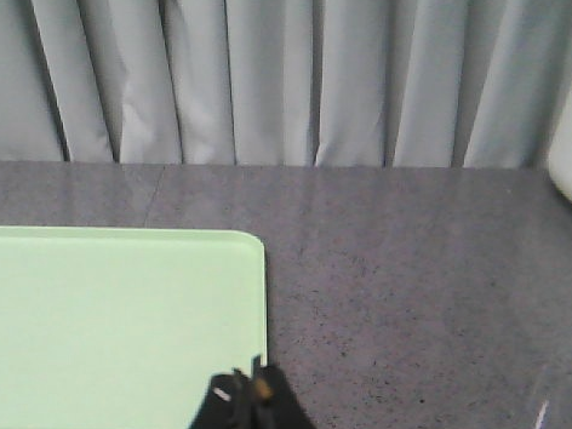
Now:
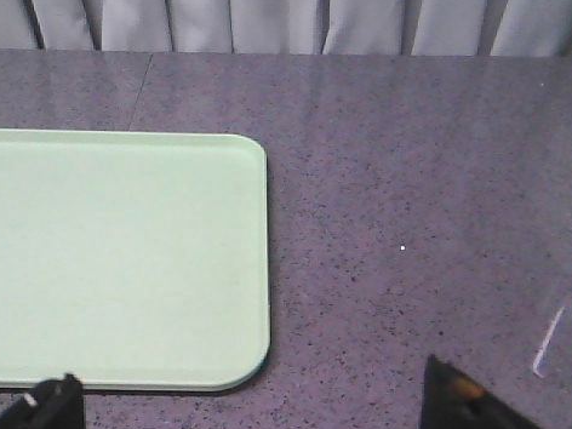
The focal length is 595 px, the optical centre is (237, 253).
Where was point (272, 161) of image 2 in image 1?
[270, 254]
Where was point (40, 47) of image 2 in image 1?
[66, 160]
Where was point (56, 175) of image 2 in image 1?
[78, 265]
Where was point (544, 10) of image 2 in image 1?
[507, 129]
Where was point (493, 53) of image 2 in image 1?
[465, 165]
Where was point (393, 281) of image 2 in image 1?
[379, 356]
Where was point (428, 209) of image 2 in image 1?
[409, 295]
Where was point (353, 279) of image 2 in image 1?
[343, 354]
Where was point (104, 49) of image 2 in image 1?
[123, 161]
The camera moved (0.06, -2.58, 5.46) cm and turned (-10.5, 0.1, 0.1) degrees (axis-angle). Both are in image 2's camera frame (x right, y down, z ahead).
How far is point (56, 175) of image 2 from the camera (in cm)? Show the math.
Same point in image 1: (78, 265)
Lens distortion: small
Without the rotation = (78, 265) rotated by (10.5, -0.1, -0.1) degrees = (75, 155)
Parallax in y = 155 - 175 = -20 px
Pixels from centre = 155 - 253 = -98 px
Depth = (focal length * move down - pixels from centre * move ahead) / parallax = (595 * (-2.58) - (-98) * 5.46) / (-20) = (-1535.1 - (-535.08)) / (-20) = -1000.02 / (-20) = 50.0 cm
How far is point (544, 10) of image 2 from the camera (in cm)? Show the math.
Same point in image 1: (507, 129)
Lens distortion: small
Without the rotation = (507, 129) rotated by (10.5, -0.1, -0.1) degrees = (521, 9)
Parallax in x = 521 - 544 = -23 px
Pixels from centre = 521 - 237 = 284 px
Depth = (focal length * move right - pixels from centre * move ahead) / parallax = (595 * 0.06 - 284 * 5.46) / (-23) = (35.7 - 1550.64) / (-23) = -1514.94 / (-23) = 65.9 cm
